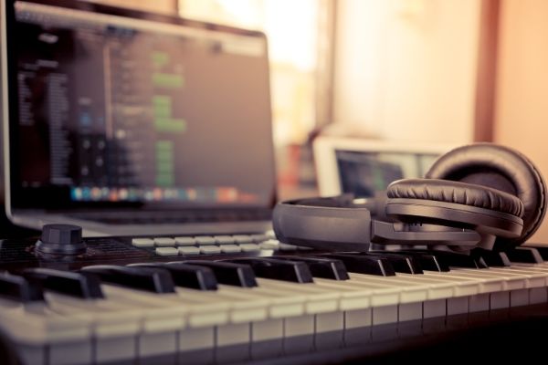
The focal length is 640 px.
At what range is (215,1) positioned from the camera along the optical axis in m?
1.76

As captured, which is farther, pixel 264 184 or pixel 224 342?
pixel 264 184

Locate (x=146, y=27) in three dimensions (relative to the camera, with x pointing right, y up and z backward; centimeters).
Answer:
(-20, 24, -102)

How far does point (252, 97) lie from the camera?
3.68 ft

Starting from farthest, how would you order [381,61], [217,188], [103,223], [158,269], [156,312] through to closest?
1. [381,61]
2. [217,188]
3. [103,223]
4. [158,269]
5. [156,312]

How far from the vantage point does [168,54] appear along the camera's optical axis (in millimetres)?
1037

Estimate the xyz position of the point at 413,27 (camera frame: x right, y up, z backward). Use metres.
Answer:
(0.40, 0.44, -1.83)

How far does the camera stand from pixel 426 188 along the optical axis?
0.62 m

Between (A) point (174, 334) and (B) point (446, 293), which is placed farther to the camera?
(B) point (446, 293)

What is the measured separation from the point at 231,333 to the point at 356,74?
5.55 ft

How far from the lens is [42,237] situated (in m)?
0.61

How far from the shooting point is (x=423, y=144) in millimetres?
1424

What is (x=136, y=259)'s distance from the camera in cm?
59

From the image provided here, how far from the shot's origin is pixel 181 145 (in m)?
1.04

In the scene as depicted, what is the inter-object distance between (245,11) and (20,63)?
1.08 meters

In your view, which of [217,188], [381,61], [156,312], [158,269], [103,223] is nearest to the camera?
[156,312]

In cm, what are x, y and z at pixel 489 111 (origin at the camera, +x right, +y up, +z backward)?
(46, 15, -139)

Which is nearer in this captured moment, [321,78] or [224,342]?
[224,342]

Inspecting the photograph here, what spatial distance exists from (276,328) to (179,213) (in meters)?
0.58

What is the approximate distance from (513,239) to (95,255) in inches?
16.8

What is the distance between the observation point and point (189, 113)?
3.44ft

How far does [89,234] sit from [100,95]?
0.90ft

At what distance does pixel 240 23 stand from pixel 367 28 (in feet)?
1.37
